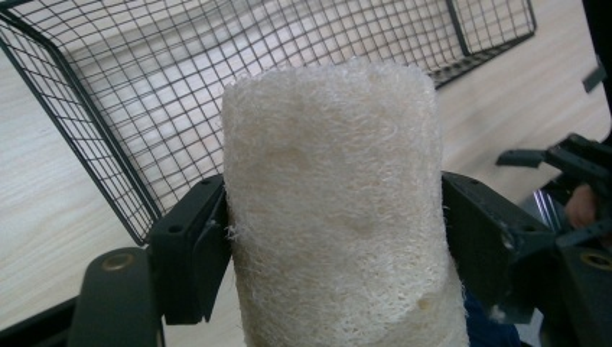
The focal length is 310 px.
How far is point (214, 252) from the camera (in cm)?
7.7
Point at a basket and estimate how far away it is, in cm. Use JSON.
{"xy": [126, 65], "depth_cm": 24.3}
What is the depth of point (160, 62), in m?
0.251
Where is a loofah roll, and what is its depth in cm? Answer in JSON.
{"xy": [347, 279], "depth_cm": 7.1}
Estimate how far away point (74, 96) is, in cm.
23.1
